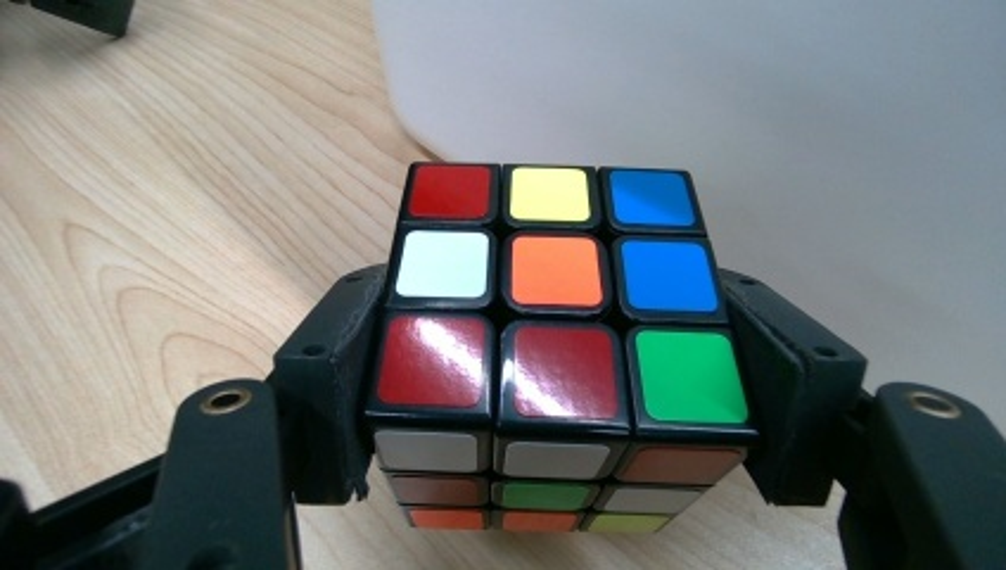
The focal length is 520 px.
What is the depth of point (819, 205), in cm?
10.8
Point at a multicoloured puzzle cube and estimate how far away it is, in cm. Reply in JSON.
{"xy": [556, 414], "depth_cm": 7.4}
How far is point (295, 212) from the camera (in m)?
0.207
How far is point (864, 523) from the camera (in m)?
0.064
